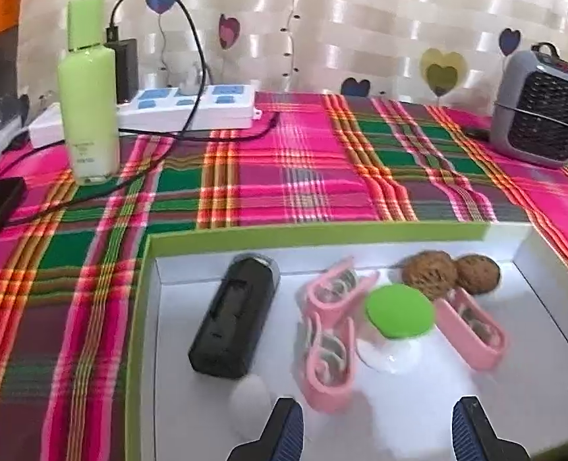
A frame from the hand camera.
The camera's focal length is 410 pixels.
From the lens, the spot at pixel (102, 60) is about 27.0 centimetres away.
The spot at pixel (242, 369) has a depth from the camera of 17.1 centimetres.
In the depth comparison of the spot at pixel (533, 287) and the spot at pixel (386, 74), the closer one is the spot at pixel (533, 287).
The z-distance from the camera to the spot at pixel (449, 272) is 20.9 centimetres.
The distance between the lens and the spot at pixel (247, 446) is 8.8 centimetres.
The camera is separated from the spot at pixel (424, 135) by 42.9 centimetres.
